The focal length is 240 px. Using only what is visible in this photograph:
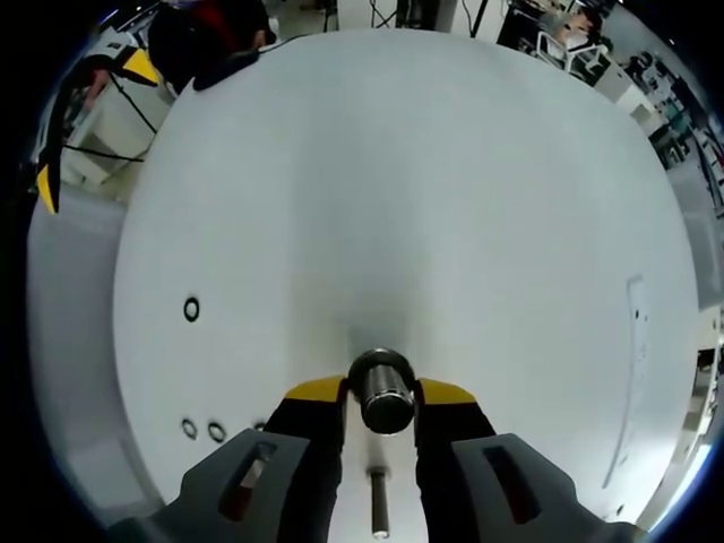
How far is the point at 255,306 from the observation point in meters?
0.14

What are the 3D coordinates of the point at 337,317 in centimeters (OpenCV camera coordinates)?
(-2.0, 2.4, 14.4)

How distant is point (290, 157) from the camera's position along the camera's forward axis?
168 mm

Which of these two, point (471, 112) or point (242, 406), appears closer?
point (242, 406)

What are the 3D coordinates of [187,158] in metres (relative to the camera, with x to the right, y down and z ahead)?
(-0.192, -0.124, 0.175)

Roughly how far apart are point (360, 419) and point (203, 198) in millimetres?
211

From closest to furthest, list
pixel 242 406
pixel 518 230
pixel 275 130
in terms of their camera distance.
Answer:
pixel 242 406
pixel 518 230
pixel 275 130

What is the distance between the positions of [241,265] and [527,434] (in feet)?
0.81

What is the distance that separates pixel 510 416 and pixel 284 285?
0.18 meters

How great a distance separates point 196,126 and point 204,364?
26.2 centimetres

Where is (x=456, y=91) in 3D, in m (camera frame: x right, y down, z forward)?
(0.091, -0.196, 0.185)

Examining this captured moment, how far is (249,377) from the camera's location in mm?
136

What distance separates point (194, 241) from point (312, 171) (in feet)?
0.37

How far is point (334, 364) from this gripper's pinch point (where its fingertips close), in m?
0.03

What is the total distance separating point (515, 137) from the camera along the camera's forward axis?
0.567 ft

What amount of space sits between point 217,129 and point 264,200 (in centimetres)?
13.1

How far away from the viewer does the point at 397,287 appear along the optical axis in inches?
5.77

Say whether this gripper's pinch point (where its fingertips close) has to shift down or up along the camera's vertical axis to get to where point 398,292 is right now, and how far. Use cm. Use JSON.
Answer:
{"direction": "up", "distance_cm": 5.2}

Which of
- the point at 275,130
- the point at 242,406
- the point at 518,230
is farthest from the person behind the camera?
the point at 275,130

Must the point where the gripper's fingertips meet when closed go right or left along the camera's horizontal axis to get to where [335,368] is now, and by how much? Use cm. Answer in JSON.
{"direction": "left", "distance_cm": 2.5}

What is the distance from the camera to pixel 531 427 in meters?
0.12

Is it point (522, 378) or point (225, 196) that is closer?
point (522, 378)

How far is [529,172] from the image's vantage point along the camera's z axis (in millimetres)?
164

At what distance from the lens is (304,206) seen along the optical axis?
15.8 cm

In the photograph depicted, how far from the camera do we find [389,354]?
0.13 m

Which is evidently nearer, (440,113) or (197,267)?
(197,267)

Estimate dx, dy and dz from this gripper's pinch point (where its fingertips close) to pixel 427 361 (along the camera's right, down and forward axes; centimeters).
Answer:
(3.1, -1.0, 1.2)
